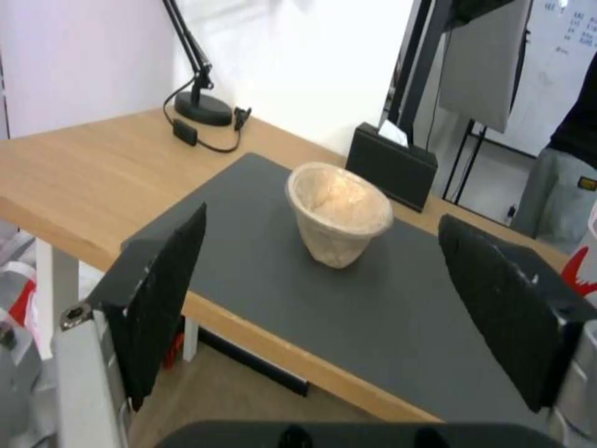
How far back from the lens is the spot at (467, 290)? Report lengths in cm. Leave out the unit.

10.8

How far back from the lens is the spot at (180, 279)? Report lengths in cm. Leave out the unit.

11.2

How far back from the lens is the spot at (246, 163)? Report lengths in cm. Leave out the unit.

61.9

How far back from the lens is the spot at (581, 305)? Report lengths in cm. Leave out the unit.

7.7

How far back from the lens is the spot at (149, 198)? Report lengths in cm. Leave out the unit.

43.5

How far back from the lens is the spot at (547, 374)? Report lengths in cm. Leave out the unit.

7.7

